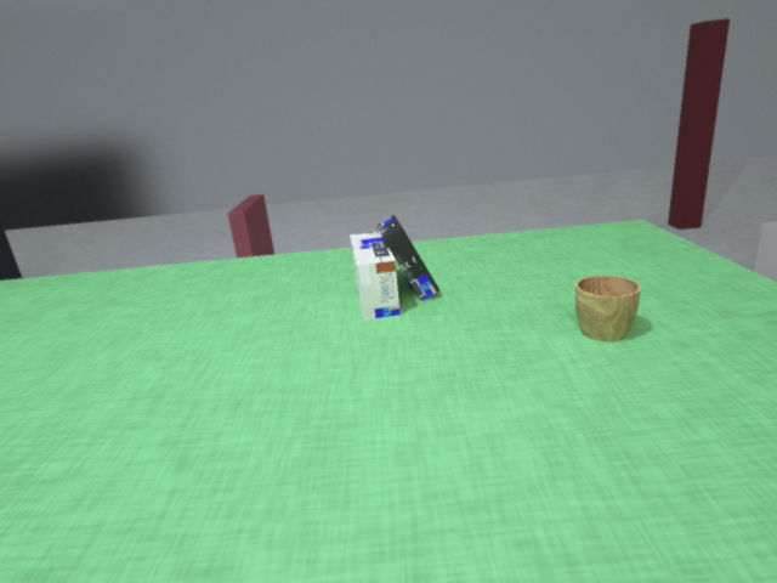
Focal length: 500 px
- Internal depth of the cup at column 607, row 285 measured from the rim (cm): 4.2 centimeters
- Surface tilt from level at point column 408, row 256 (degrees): 90°
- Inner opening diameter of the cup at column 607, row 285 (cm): 5.4 centimeters
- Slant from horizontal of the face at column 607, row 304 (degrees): 89°
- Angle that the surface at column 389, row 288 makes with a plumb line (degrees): 0°
